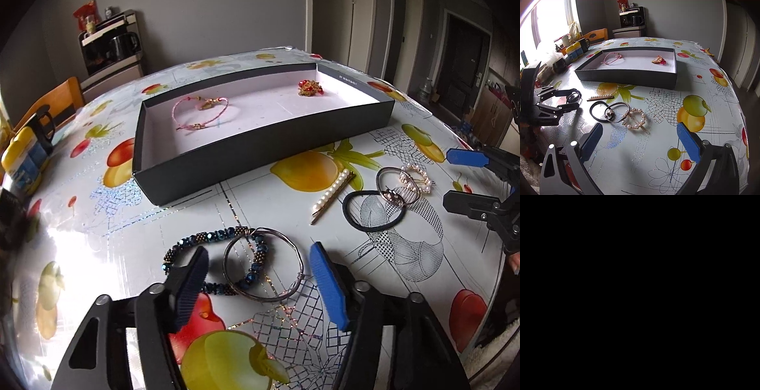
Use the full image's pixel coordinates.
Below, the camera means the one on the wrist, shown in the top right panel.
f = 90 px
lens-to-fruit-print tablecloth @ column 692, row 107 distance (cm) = 15.2
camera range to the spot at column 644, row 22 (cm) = 103.9
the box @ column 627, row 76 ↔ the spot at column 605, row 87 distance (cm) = 6.7
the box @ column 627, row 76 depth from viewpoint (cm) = 19.8
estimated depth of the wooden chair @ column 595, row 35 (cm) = 72.2
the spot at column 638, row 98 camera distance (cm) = 18.1
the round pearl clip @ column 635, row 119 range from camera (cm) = 14.9
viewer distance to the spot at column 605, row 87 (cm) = 21.9
